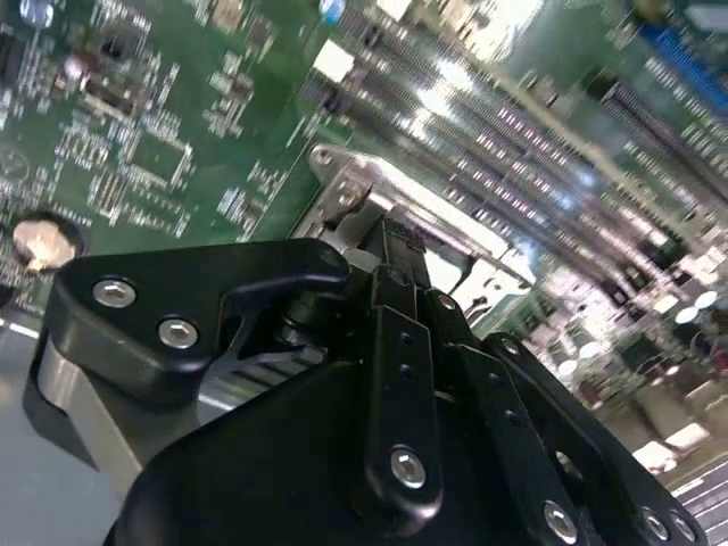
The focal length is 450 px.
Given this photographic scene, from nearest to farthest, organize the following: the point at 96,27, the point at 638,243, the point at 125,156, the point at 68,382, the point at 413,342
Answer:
the point at 68,382, the point at 413,342, the point at 96,27, the point at 125,156, the point at 638,243

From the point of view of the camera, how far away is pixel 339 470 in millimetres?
67

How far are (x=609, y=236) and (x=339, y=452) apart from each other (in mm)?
148

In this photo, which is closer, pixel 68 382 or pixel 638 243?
pixel 68 382

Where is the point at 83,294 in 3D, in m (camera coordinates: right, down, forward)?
(-0.044, 0.004, 0.070)

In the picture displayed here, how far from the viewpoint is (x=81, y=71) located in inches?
4.82

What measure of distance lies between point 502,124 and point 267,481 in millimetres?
128

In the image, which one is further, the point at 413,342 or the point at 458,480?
the point at 413,342

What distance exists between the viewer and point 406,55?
13.2 centimetres

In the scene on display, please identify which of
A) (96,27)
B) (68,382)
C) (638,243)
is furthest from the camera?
(638,243)

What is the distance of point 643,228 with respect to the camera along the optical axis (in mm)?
171

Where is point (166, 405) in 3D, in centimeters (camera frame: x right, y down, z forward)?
(-3.1, 2.2, 7.2)

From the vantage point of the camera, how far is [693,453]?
0.21 metres

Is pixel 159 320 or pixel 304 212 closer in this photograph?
pixel 159 320

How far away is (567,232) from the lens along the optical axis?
0.561ft

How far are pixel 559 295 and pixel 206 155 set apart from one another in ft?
0.49

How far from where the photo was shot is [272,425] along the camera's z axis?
0.227ft

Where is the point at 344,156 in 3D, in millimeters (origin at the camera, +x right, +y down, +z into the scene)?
(-6, -38, 151)

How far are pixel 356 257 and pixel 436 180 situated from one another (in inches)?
1.69

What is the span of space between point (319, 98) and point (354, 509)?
0.10m

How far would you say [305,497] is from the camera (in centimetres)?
6.1

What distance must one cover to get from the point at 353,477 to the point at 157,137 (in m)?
0.13

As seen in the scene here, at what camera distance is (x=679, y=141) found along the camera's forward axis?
0.496 feet
